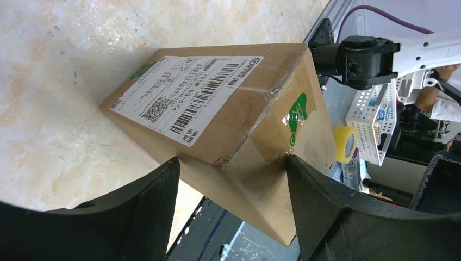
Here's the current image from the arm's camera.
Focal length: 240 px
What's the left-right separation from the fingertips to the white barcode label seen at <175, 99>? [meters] Left: 0.042 meters.
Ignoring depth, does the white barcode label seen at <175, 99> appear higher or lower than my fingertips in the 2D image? Higher.
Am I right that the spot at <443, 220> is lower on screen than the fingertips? Yes.
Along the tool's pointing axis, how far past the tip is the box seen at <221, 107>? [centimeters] 1.5 centimeters.
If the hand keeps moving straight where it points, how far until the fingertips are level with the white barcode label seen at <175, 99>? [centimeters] 4.2 centimeters.
